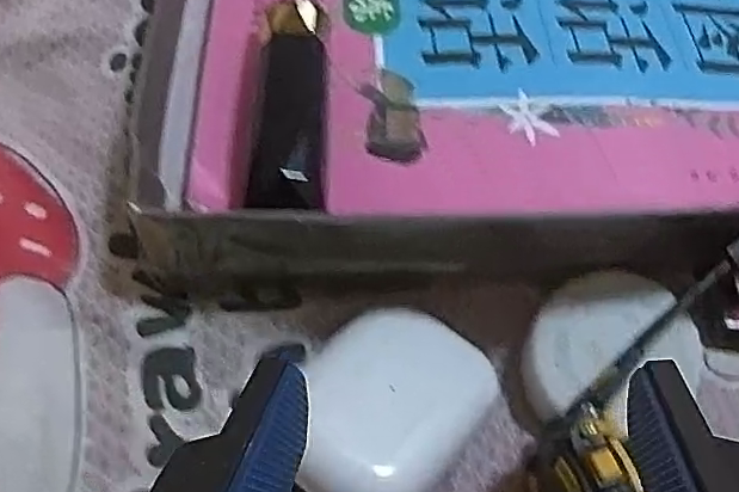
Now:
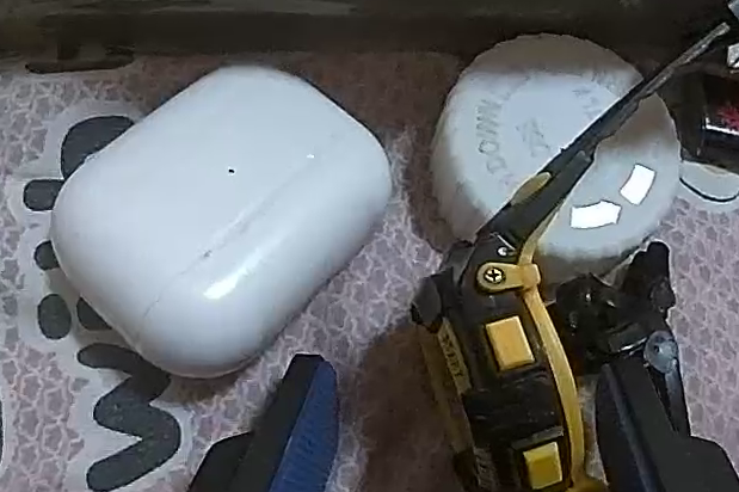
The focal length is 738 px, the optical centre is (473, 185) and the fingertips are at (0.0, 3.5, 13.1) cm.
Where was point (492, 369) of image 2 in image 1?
[596, 480]
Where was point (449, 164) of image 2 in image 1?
[535, 376]
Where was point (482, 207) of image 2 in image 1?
[559, 405]
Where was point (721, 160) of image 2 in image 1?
[738, 347]
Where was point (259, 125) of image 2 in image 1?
[406, 354]
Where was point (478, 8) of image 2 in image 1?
[554, 259]
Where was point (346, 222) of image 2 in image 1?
[468, 415]
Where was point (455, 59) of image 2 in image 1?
[537, 289]
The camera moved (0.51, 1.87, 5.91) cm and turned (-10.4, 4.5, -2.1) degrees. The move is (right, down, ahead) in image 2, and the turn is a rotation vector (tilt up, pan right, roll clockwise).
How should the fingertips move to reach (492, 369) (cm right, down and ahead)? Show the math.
Match in image 1: (596, 480)
Lens distortion: too large to triangulate
Depth ≈ 10.6 cm
Right of the camera = (x - centre x) · depth / focal length = (492 - 473) · 10.6 / 738 = 0.3 cm
Down from the camera = (y - centre y) · depth / focal length = (369 - 185) · 10.6 / 738 = 2.6 cm
Offset = (right, down, depth) - fingertips = (0.3, 2.6, 10.6) - (0.0, 3.5, 13.1) = (0.3, -0.9, -2.5) cm
Would the fingertips close on that exact spot? maybe
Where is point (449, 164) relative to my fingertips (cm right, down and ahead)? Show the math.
Match in image 1: (535, 376)
Lens distortion: too large to triangulate
Depth ≈ 13.7 cm
Right of the camera = (x - centre x) · depth / focal length = (449 - 473) · 13.7 / 738 = -0.4 cm
Down from the camera = (y - centre y) · depth / focal length = (164 - 185) · 13.7 / 738 = -0.4 cm
Offset = (right, down, depth) - fingertips = (-0.4, -0.4, 13.7) - (0.0, 3.5, 13.1) = (-0.4, -3.9, 0.6) cm
Would the fingertips close on that exact spot? no
